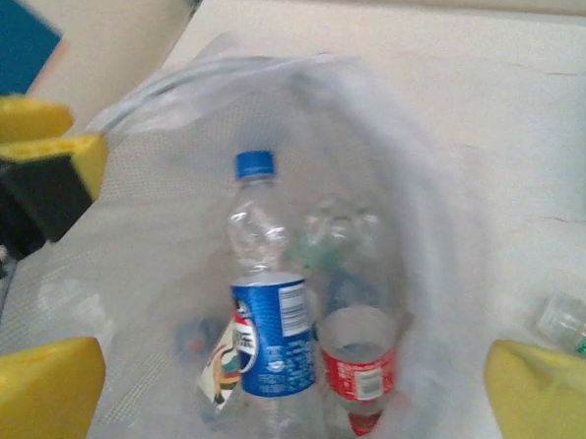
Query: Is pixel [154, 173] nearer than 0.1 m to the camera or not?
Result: no
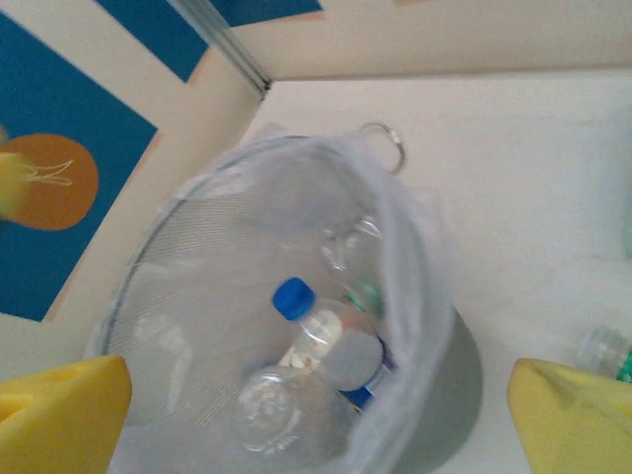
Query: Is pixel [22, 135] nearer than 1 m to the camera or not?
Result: yes
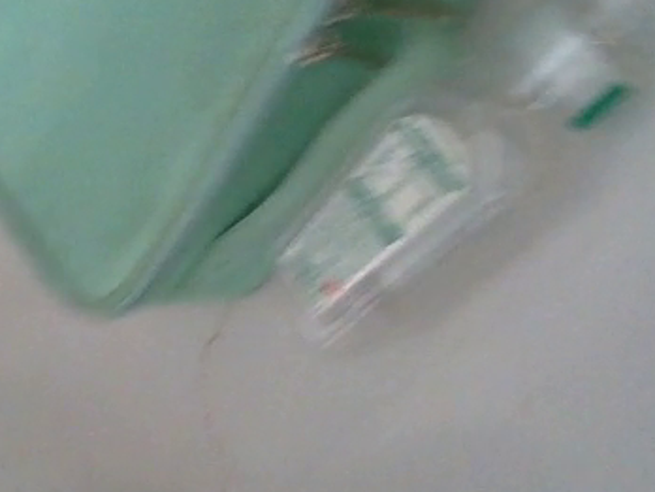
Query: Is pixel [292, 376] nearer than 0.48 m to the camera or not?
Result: yes
